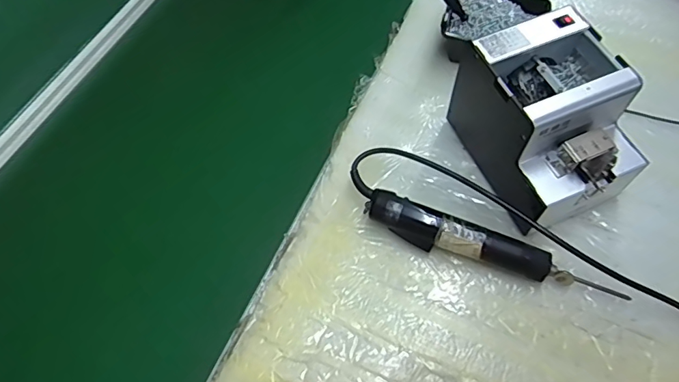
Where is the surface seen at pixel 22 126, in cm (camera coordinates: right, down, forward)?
(-45.6, -9.3, 68.8)

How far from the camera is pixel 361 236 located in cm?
54.7

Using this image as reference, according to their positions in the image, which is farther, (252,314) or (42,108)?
(42,108)

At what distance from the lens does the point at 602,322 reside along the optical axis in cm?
48.3

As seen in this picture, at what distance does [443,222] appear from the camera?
0.510 metres

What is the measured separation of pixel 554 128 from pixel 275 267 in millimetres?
328

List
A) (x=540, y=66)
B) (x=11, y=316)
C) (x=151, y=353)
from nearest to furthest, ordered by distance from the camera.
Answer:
(x=540, y=66) → (x=11, y=316) → (x=151, y=353)

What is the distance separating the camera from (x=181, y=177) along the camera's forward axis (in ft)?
2.604

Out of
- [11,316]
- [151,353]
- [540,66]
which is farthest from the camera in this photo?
[151,353]

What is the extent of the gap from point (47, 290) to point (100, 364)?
0.446ft

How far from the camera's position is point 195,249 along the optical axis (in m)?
0.809

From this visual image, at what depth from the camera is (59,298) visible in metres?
0.716

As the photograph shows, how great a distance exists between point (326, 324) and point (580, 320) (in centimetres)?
26.1

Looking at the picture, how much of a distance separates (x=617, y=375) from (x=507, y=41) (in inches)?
13.71

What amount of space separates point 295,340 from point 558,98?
353mm

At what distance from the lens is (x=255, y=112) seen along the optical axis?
77.8 centimetres

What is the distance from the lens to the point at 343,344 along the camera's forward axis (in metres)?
0.490

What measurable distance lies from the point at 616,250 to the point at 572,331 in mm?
111

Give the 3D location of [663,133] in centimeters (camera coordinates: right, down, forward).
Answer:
(40.6, -7.2, 58.8)

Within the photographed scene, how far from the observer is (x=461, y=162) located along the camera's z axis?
1.942 ft

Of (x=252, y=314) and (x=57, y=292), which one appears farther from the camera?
(x=57, y=292)

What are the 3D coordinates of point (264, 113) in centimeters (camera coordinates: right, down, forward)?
(-12.3, -12.7, 77.5)

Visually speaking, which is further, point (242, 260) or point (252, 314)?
point (242, 260)
